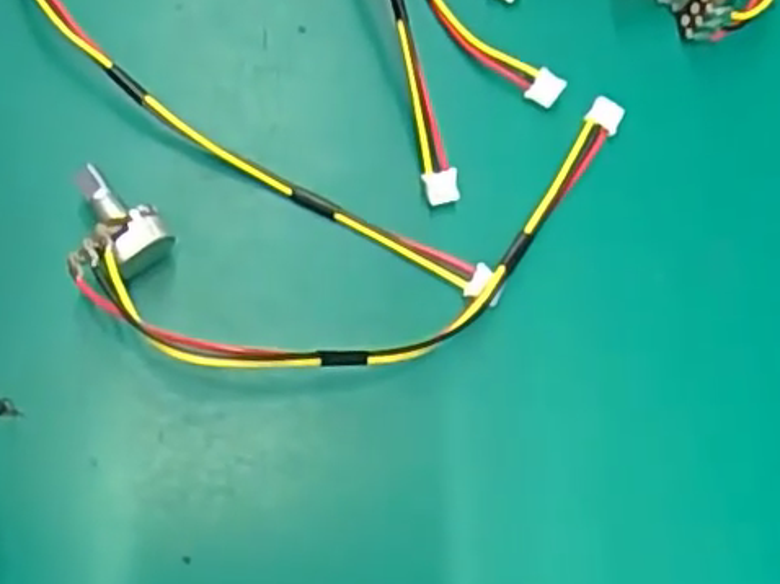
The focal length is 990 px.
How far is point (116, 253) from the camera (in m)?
0.197
